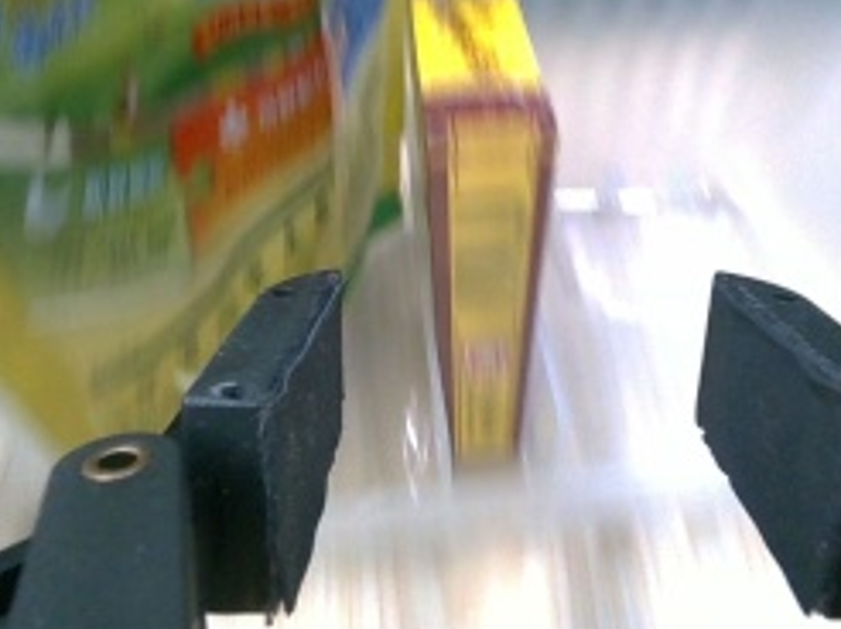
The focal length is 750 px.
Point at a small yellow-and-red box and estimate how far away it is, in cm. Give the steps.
Location: (490, 186)
Edges: (427, 216), (550, 206)
Apparent size = sqrt((550 - 427)^2 + (216 - 206)^2) = 123 px
Physical size ≈ 2.4 cm
Depth = focal length * physical size / apparent size = 750 * 2.4 / 123 = 14.6 cm
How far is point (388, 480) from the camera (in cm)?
22.3
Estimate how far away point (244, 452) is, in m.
0.07
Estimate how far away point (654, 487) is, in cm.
21.9
